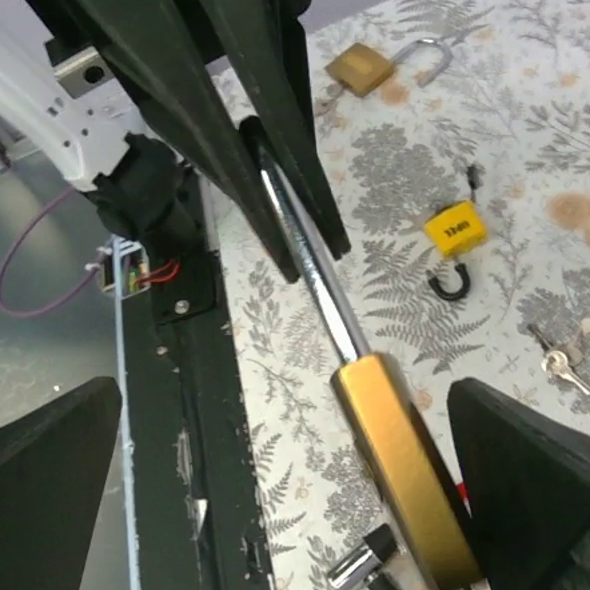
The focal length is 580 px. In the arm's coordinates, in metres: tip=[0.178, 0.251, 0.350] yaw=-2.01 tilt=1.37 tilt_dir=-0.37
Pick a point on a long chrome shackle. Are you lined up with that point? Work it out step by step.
Long chrome shackle: at (311, 278)
Where the gripper would land if lowered straight down: (432, 541)
Gap right in the picture ≈ 0.017 m, ignoring height (the point only appears left of the landing spot because of the viewpoint)
Gap up in the picture ≈ 0.011 m
Picture right, in the arm's axes = (cos(yaw), sin(yaw)) = (cos(-2.01), sin(-2.01)) = (-0.425, -0.905)
Picture up, in the arm's axes = (-sin(yaw), cos(yaw)) = (0.905, -0.425)
Move = gap right × picture right + gap up × picture up = 0.017 × (-0.425, -0.905) + 0.011 × (0.905, -0.425) = (0.003, -0.020) m
Goal = tip + move = (0.178, 0.251) + (0.003, -0.020) = (0.181, 0.231) m
Length of the move = √(0.003² + (-0.020)²) = 0.02022 m
Lined up (within 0.02 m)? 0.02022 ≥ 0.02, so no
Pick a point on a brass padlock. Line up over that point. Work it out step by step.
Brass padlock: at (405, 478)
Where the gripper would land if lowered straight down: (432, 541)
Gap right in the picture ≈ 0.032 m, ignoring height (the point only appears left of the landing spot because of the viewpoint)
Gap up in the picture ≈ -0.030 m, ignoring height (the point only appears above the landing spot because of the viewpoint)
Picture right, in the arm's axes = (cos(yaw), sin(yaw)) = (cos(-2.01), sin(-2.01)) = (-0.425, -0.905)
Picture up, in the arm's axes = (-sin(yaw), cos(yaw)) = (0.905, -0.425)
Move = gap right × picture right + gap up × picture up = 0.032 × (-0.425, -0.905) + (-0.030) × (0.905, -0.425) = (-0.041, -0.016) m
Goal = tip + move = (0.178, 0.251) + (-0.041, -0.016) = (0.137, 0.235) m
Length of the move = √((-0.041)² + (-0.016)²) = 0.044 m
Already lined up (within 0.02 m)? 0.044 ≥ 0.02, so no
